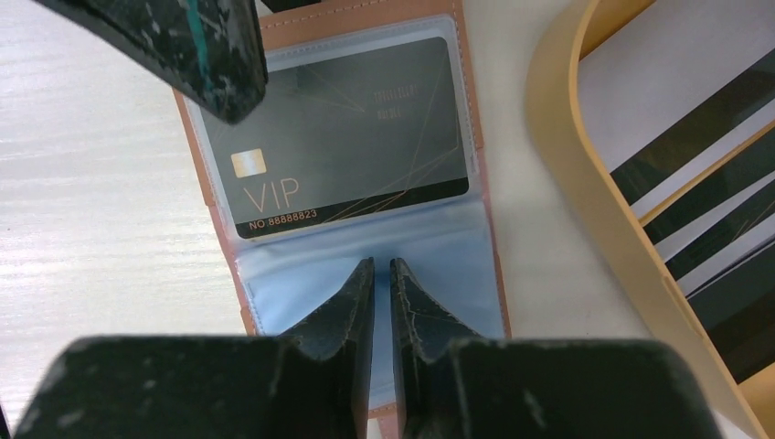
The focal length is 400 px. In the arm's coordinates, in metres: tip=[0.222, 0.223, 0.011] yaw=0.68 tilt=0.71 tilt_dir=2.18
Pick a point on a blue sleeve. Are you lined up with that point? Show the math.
Blue sleeve: pixel (448, 266)
Going straight down, the gripper lands at: (380, 259)
Gap right in the image ≈ 0.025 m
Gap up in the image ≈ -0.001 m
Image right, in the arm's axes = (cos(yaw), sin(yaw)) = (cos(0.68), sin(0.68)) = (0.778, 0.629)
Image up, in the arm's axes = (-sin(yaw), cos(yaw)) = (-0.629, 0.778)
Move = gap right × image right + gap up × image up = 0.025 × (0.778, 0.629) + (-0.001) × (-0.629, 0.778) = (0.020, 0.015) m
Goal = tip + move = (0.222, 0.223) + (0.020, 0.015) = (0.242, 0.238) m
Length of the move = √(0.020² + 0.015²) = 0.025 m
Lined up (within 0.02 m)? 0.025 ≥ 0.02, so no
